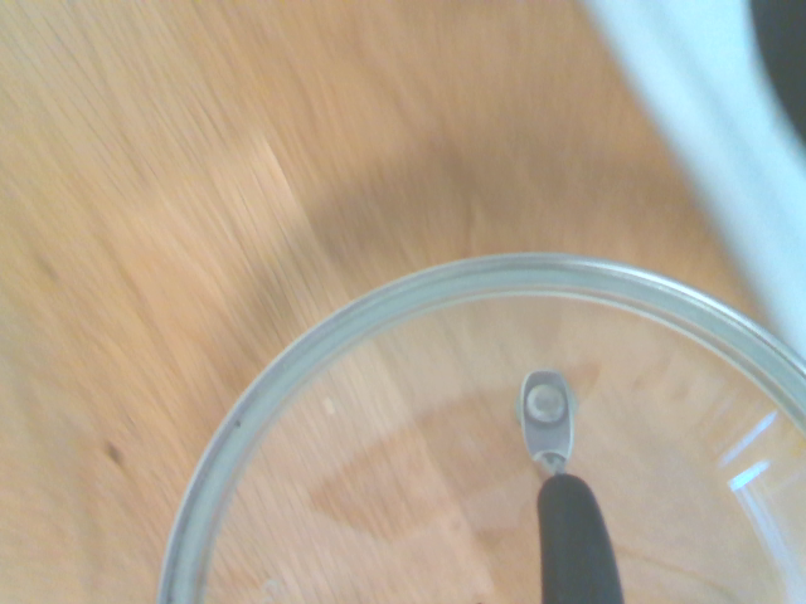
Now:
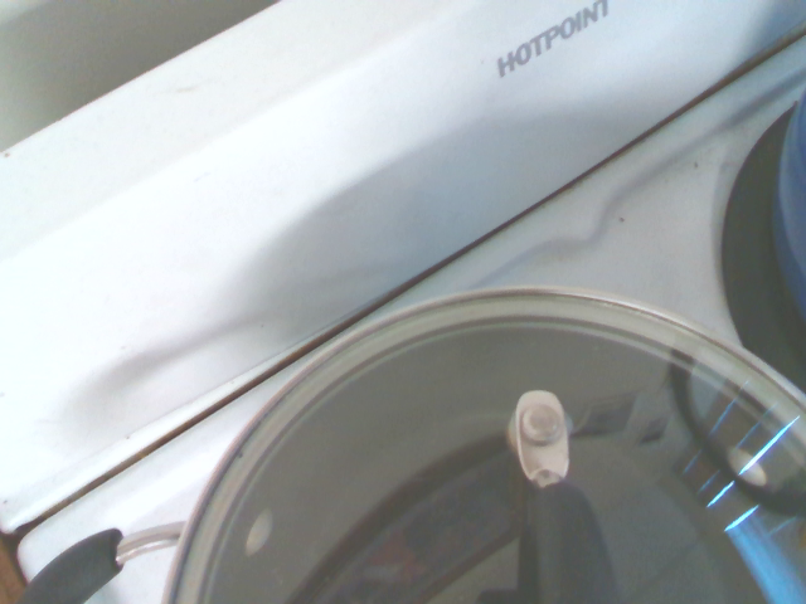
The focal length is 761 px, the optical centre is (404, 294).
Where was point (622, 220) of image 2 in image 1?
out of view
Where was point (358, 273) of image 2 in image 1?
out of view
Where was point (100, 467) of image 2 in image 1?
out of view
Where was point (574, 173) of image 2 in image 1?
out of view
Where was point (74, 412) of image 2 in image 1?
out of view
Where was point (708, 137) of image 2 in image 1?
out of view
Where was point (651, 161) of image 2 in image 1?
out of view
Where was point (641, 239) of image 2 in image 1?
out of view
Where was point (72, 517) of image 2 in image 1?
out of view
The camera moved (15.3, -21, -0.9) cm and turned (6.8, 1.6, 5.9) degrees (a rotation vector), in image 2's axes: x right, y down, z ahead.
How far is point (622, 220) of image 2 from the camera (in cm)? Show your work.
In image 1: out of view, so can't triangulate
Depth by eye ≈ 33.8 cm
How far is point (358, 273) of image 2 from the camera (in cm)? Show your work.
In image 1: out of view, so can't triangulate
Depth by eye ≈ 30.5 cm
